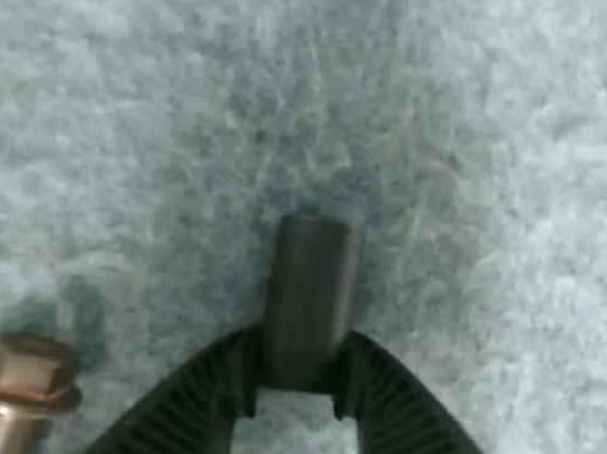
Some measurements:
The camera sees point column 526, row 22 at a depth of 156 mm.
Point column 500, row 363 appears at a camera distance of 159 mm.
The vector from point column 500, row 363 to point column 592, row 309 has a length of 32 mm.
Along the camera's viewing axis, point column 304, row 369 is 121 mm out.
Of the pair point column 592, row 309 and point column 340, row 361, the one farther out is point column 592, row 309.
The camera depth at point column 551, row 58 is 157 mm.
Point column 390, row 41 appears at a camera distance of 152 mm.
The segment joining point column 390, row 41 and point column 526, row 22 has a length of 39 mm.
